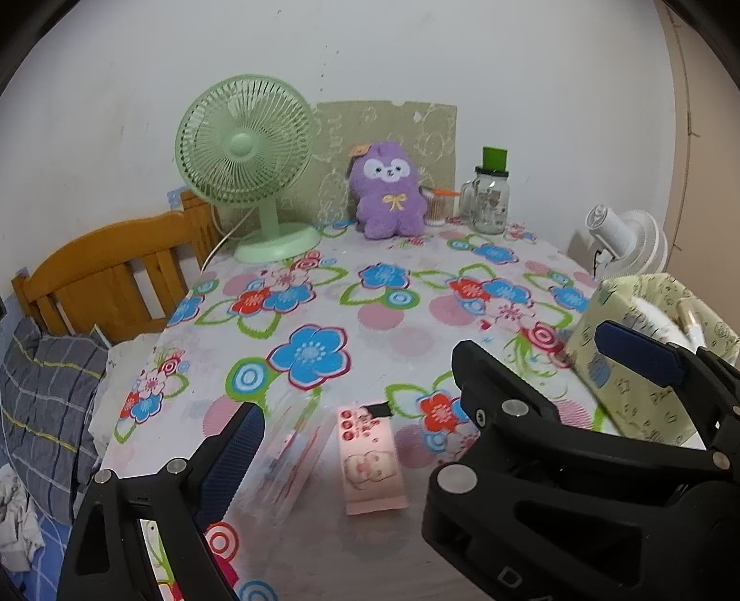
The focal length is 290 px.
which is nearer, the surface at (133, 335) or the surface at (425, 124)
the surface at (425, 124)
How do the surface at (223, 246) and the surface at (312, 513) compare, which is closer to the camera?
the surface at (312, 513)
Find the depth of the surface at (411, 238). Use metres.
0.551m
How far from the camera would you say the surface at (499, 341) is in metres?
0.288m
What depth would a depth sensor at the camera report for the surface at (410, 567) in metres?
0.117m
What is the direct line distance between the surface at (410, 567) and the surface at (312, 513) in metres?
0.073m
